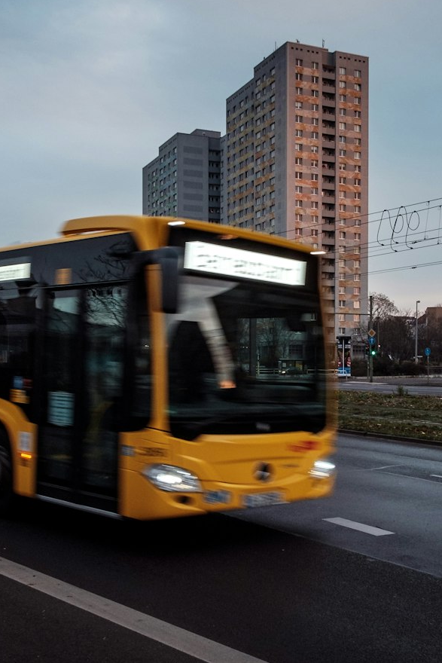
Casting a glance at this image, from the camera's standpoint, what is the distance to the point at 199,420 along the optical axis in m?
6.95

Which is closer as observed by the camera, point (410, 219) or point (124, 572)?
point (124, 572)

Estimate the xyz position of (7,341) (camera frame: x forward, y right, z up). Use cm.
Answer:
(870, -220, -10)

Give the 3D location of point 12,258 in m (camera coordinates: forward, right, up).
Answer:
(8.91, -2.22, 0.78)

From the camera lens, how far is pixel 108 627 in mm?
5425

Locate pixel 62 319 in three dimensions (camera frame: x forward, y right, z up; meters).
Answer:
(8.02, -1.51, 0.12)

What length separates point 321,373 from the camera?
320 inches

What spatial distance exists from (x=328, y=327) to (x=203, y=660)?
166 inches

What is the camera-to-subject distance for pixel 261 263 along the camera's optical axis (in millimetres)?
7844

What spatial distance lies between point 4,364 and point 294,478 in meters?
3.22

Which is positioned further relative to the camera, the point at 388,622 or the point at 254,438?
the point at 254,438

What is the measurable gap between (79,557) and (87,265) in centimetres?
255

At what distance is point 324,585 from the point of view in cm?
648

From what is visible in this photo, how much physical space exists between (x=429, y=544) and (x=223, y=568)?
6.98 feet

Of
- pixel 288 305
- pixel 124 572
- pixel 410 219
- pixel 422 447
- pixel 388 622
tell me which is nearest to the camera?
pixel 388 622

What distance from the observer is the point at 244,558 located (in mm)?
7326

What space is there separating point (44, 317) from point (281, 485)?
9.24ft

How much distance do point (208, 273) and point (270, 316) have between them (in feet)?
2.71

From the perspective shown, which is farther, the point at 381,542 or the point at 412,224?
the point at 412,224

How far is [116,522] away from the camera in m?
8.82

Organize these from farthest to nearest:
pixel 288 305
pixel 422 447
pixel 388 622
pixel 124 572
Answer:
pixel 422 447 → pixel 288 305 → pixel 124 572 → pixel 388 622

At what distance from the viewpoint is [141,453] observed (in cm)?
699

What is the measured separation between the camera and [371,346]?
53.5 metres
